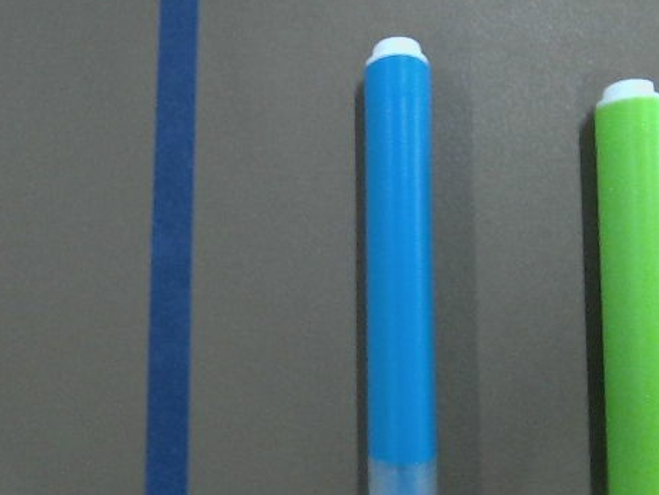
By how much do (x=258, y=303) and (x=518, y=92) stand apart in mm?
84

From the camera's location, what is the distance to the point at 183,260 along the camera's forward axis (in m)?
0.163

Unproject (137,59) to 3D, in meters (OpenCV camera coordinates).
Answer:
(-0.049, -0.049, 0.170)

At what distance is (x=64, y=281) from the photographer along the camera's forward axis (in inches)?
6.44

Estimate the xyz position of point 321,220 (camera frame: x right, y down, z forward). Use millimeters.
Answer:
(-2, -7, 164)

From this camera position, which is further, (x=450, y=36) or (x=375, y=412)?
(x=450, y=36)

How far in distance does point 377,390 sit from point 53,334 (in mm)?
80

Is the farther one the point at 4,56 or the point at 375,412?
the point at 4,56

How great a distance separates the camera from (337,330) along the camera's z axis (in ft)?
0.526

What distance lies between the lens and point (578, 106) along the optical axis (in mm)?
165

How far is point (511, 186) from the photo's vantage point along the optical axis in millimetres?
163

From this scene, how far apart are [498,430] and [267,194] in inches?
3.14

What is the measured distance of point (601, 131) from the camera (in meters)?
0.155

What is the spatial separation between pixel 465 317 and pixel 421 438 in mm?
32

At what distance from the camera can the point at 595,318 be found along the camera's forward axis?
0.518 feet

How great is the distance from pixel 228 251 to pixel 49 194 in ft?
0.156

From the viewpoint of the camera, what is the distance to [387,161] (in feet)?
0.494

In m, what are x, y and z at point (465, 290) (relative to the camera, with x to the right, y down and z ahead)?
(0.033, 0.010, 0.160)

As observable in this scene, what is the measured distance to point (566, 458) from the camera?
15.4cm

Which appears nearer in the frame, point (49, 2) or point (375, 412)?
point (375, 412)

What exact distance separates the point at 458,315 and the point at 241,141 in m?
0.069
